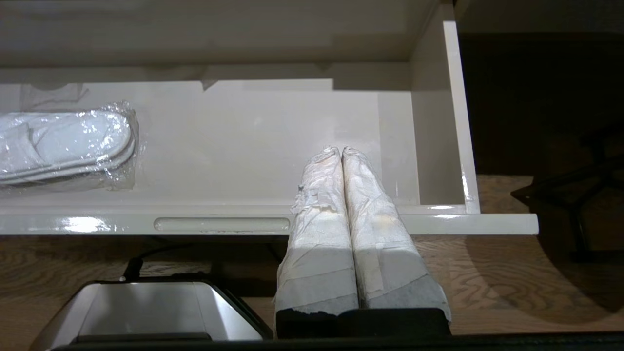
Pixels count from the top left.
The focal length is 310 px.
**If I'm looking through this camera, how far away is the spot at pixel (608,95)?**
Looks like 94.8 centimeters.

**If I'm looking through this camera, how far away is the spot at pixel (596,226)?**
Looks like 87.4 centimeters.

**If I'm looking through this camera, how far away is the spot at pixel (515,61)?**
Looks like 98.3 centimeters.

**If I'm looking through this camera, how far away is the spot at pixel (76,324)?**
Looks like 57.2 centimeters.

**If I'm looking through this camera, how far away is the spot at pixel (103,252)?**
Looks like 85.3 centimeters.

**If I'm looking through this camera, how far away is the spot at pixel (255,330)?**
Looks like 58.6 centimeters.

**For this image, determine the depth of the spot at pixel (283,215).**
Depth: 32.8 centimeters.

